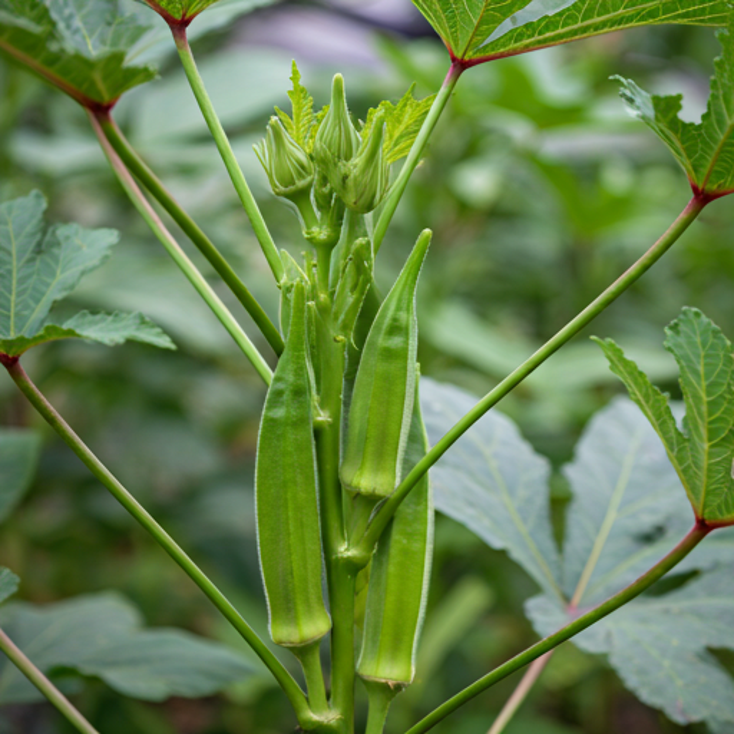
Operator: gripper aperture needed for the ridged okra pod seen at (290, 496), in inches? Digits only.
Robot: 0.8
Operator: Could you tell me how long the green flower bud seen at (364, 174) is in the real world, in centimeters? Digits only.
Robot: 3.3
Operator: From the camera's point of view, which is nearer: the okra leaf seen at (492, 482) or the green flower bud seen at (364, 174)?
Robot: green flower bud
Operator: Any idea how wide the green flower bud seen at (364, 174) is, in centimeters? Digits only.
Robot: 1.8
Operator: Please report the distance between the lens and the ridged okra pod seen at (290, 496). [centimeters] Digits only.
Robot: 38.5
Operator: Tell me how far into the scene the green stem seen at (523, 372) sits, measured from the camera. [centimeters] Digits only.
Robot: 37.8
